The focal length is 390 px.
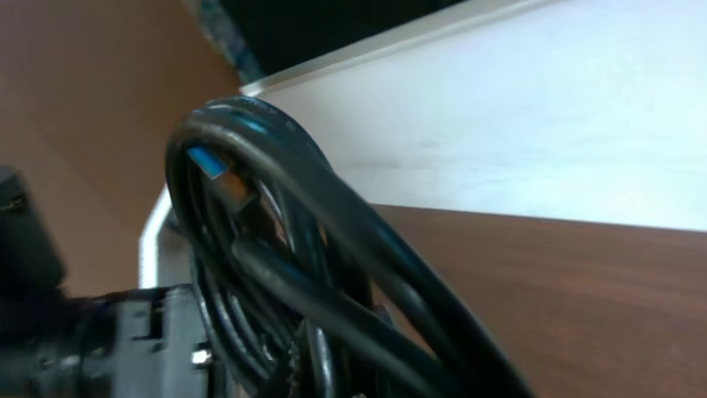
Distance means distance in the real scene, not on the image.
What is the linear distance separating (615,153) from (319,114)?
0.60m

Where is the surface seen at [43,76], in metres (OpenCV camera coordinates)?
(-0.610, -0.240, 0.743)

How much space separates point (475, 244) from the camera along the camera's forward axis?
72.7 centimetres

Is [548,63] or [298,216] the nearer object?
[298,216]

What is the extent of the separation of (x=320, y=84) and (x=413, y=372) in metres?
0.83

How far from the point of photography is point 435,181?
81.6 centimetres

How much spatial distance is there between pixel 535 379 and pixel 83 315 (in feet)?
1.64

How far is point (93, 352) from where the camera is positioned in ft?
0.56

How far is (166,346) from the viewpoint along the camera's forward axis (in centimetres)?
14.6

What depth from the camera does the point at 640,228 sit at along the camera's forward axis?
586 mm

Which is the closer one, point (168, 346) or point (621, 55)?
point (168, 346)

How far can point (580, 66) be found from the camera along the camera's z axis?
0.49 metres

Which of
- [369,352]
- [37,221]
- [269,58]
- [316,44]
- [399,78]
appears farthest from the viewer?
[269,58]

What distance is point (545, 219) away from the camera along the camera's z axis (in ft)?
2.27

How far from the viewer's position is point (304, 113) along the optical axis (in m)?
0.95

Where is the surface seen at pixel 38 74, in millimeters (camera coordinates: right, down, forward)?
(-616, -244, 738)

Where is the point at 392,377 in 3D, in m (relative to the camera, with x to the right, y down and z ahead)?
(0.006, 0.029, 0.063)

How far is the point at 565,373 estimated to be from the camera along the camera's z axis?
18.84 inches

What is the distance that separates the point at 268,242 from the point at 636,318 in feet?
1.87

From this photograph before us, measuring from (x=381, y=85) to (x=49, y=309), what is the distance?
25.21 inches

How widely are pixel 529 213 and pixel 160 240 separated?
26.34 inches

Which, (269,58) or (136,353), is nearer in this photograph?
(136,353)

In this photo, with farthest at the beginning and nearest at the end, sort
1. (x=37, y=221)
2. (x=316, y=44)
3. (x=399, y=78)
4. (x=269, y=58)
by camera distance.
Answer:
(x=269, y=58)
(x=316, y=44)
(x=399, y=78)
(x=37, y=221)
